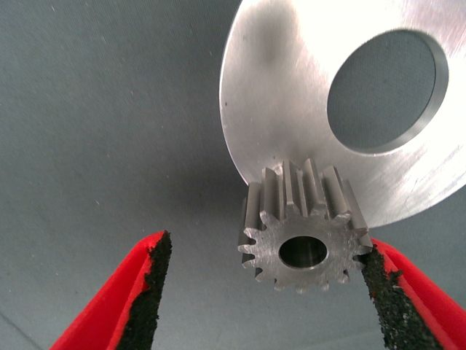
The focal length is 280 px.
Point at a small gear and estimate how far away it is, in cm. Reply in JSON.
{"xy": [304, 233], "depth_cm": 8.3}
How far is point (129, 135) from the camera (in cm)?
11.9
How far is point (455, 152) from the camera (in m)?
0.129
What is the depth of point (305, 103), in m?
0.112
